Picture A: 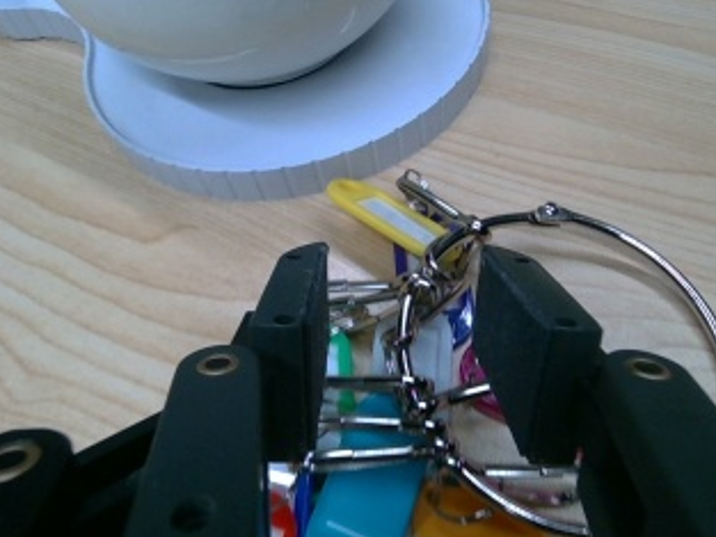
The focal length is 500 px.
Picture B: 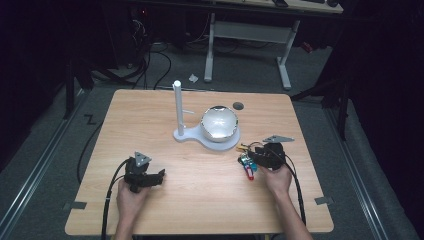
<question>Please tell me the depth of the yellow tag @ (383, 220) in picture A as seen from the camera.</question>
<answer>Approximately 5.9 in.</answer>
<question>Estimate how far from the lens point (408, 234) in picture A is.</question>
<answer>Looks like 5.4 in.</answer>
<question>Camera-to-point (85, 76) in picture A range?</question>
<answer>The camera is 7.9 in from point (85, 76) in picture A.</answer>
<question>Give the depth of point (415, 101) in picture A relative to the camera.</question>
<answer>Around 6.8 in.</answer>
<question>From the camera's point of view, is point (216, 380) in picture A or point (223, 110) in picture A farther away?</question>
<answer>Point (223, 110) in picture A is farther.</answer>
